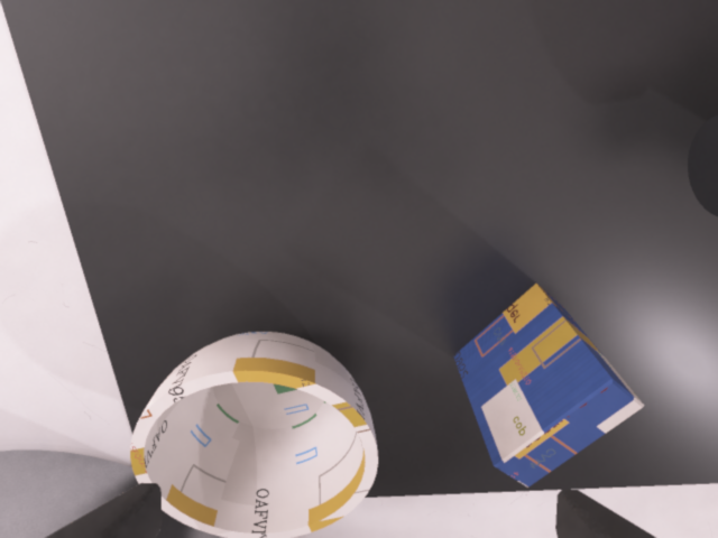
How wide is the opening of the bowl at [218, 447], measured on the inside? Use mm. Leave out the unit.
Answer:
78
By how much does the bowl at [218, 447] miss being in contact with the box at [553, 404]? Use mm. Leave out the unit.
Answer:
37
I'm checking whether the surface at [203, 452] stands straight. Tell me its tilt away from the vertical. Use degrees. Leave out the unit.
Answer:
24
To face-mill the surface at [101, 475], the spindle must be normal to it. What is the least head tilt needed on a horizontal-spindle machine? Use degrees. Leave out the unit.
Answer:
14
